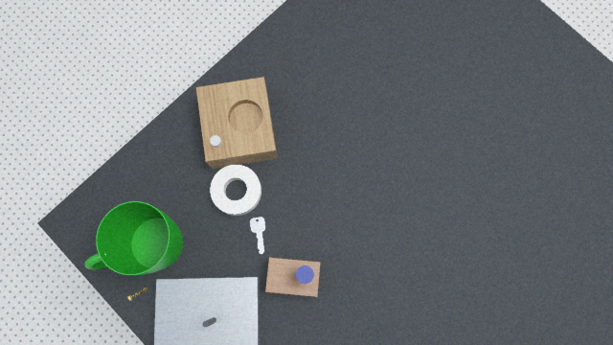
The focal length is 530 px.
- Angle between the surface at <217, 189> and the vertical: 90°
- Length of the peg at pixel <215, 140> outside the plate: 11 mm
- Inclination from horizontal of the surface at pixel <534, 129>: 0°
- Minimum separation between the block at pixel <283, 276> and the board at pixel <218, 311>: 11 mm
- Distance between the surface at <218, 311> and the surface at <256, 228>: 119 mm
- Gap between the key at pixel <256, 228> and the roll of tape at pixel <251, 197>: 10 mm
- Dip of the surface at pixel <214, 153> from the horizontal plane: 1°
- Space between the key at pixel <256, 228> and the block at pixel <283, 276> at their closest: 12 mm
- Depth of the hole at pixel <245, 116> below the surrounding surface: 14 mm
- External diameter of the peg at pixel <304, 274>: 22 mm
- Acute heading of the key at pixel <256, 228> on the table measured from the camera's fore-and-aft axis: 8°
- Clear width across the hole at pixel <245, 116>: 46 mm
